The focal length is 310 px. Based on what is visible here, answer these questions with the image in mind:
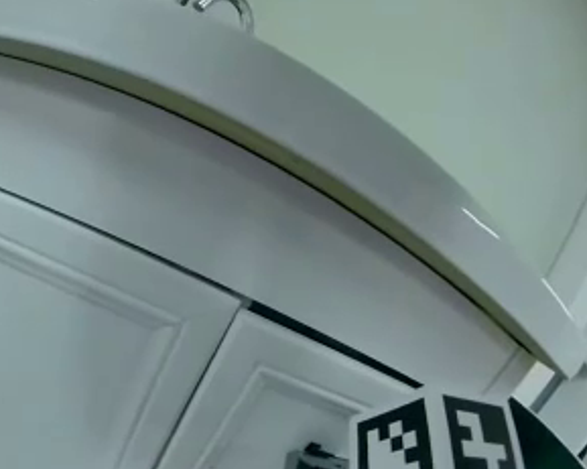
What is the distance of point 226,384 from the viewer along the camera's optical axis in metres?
0.230

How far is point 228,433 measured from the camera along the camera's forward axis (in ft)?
0.776

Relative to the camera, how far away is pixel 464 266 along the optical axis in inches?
8.65

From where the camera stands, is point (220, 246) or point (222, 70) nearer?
point (222, 70)

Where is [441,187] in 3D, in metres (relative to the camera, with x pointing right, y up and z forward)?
(0.097, 0.034, 0.205)

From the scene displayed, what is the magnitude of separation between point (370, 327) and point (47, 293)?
265 mm

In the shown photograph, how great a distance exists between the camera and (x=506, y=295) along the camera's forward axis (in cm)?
23.4

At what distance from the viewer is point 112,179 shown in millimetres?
195

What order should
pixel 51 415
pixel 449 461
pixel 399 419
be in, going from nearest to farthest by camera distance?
pixel 449 461
pixel 399 419
pixel 51 415

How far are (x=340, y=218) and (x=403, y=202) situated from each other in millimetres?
47

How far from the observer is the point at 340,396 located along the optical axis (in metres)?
0.253

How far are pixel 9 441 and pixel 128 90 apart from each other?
1.164 ft

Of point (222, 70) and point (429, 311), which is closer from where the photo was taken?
point (222, 70)

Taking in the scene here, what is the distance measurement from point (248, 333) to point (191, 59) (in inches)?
7.36

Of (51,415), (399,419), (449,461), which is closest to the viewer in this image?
(449,461)

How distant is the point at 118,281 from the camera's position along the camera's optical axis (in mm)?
203

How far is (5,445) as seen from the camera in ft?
0.609

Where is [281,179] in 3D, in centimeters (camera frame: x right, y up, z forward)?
(-0.8, 3.8, 21.9)

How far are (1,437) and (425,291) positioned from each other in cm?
45.1

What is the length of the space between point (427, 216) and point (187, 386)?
22.5 centimetres

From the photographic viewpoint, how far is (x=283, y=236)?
0.737 ft

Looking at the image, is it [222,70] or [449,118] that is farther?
[449,118]

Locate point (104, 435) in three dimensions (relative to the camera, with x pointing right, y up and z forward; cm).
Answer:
(-18.0, -18.1, 21.2)
